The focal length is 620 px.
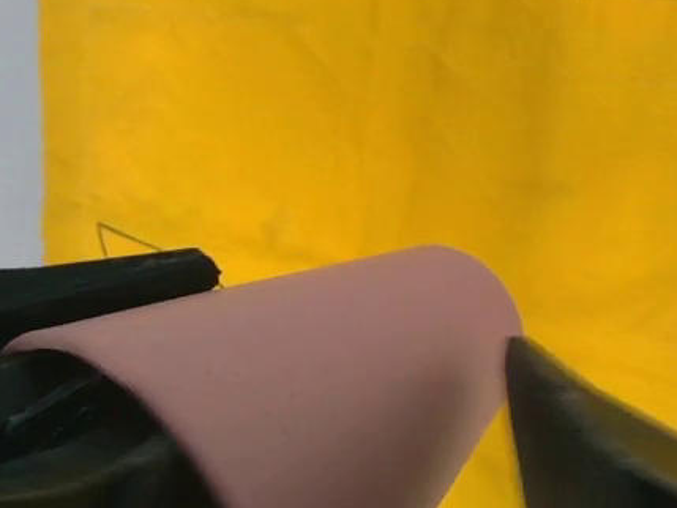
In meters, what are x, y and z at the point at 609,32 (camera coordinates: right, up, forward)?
(0.136, 0.112, 0.298)

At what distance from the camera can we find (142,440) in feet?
0.287

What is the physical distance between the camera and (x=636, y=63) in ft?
0.970

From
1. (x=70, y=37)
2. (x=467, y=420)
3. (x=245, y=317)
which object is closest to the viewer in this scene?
(x=245, y=317)

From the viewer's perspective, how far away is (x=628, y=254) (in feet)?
1.037

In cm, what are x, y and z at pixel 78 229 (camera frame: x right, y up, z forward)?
(-19.8, 1.9, 49.5)

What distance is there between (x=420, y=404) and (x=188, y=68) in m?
0.347

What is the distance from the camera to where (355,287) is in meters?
0.143

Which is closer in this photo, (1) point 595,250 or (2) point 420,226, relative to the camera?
(1) point 595,250

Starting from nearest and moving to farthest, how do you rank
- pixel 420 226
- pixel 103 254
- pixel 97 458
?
pixel 97 458 < pixel 420 226 < pixel 103 254

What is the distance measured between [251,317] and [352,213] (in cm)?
26.8

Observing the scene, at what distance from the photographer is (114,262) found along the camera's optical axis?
0.140 m

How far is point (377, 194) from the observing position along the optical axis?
375 mm

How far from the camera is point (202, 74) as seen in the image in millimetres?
414

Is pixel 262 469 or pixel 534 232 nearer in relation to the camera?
pixel 262 469

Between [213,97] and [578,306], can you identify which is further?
[213,97]

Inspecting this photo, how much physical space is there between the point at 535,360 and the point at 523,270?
0.763 feet

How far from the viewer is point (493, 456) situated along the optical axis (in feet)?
1.235

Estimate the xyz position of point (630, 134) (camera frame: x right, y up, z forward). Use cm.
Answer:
(15.0, 6.1, 30.4)

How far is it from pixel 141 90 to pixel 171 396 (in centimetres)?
38.4

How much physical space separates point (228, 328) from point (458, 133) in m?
0.258

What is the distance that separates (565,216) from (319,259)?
15.8cm

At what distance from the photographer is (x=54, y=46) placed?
18.36 inches
